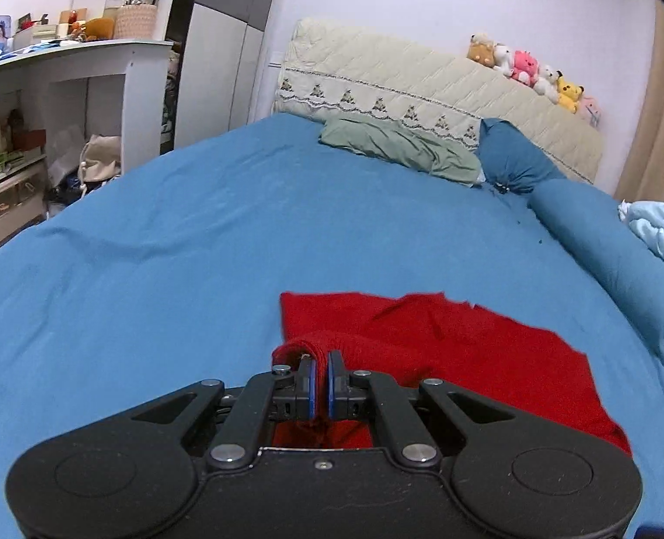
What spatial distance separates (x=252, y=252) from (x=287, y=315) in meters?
0.122

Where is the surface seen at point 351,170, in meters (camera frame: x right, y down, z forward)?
(0.056, -0.276, 0.869)

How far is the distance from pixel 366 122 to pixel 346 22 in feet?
2.338

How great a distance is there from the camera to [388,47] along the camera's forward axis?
1268 mm

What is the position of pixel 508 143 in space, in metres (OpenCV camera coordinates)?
(0.817, -0.592, 1.255)

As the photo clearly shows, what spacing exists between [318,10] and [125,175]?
1.441 meters

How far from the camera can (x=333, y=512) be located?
0.043 metres

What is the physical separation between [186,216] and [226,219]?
6.2cm

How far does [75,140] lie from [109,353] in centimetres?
95.0

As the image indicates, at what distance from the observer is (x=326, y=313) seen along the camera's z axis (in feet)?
1.127

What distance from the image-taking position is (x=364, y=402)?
0.099 metres

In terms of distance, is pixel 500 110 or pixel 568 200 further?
pixel 500 110

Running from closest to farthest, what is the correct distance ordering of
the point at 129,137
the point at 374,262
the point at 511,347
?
the point at 511,347 → the point at 374,262 → the point at 129,137

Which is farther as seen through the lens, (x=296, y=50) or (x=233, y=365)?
(x=296, y=50)

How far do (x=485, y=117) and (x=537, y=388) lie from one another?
1.442 metres

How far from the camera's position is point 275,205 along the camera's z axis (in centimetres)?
54.8

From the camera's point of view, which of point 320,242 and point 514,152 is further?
point 514,152

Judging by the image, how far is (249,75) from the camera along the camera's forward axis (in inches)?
55.48

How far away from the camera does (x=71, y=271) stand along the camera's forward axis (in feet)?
0.924

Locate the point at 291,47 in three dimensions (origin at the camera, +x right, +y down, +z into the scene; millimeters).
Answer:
(-188, -1104, 1321)

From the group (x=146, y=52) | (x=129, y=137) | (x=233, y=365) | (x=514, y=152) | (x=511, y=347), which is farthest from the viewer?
(x=514, y=152)

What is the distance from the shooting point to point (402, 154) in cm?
110.2

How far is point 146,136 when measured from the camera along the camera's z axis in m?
0.749
